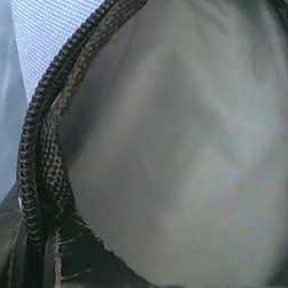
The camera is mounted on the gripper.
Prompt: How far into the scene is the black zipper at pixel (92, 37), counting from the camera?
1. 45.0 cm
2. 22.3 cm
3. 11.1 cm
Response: 3

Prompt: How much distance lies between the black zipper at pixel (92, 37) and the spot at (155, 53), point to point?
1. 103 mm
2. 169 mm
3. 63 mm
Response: 2

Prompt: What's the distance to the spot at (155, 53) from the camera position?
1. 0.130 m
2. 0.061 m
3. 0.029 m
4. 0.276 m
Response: 4

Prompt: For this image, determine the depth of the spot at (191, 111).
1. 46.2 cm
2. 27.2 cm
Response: 2

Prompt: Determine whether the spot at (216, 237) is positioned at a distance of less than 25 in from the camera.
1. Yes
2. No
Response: 1

